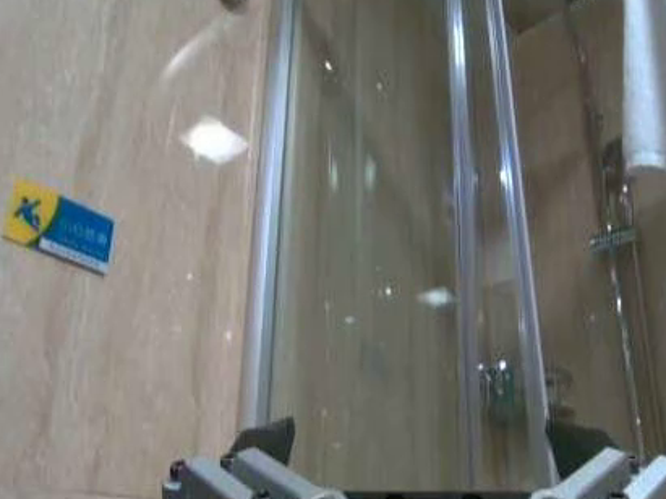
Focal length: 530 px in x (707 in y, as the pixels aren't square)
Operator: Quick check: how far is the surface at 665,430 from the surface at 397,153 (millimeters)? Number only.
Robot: 812
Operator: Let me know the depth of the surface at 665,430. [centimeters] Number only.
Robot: 108.4
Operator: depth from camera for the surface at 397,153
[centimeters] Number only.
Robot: 78.4
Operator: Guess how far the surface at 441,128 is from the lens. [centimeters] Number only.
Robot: 72.5
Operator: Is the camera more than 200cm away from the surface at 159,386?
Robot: Nope
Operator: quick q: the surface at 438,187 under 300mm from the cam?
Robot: Nope
